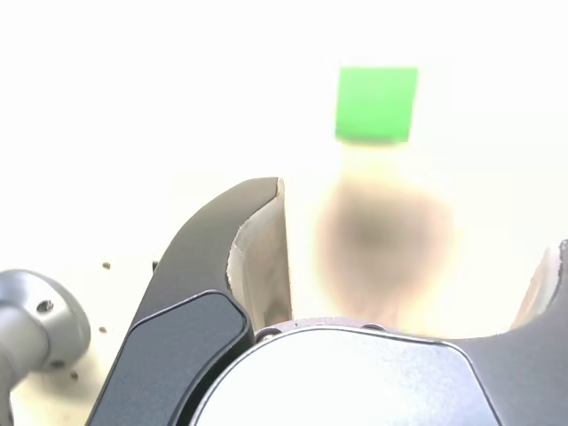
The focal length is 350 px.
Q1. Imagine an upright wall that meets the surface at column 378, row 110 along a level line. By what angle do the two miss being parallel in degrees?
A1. About 86 deg.

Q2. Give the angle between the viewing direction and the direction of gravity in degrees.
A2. About 20 deg.

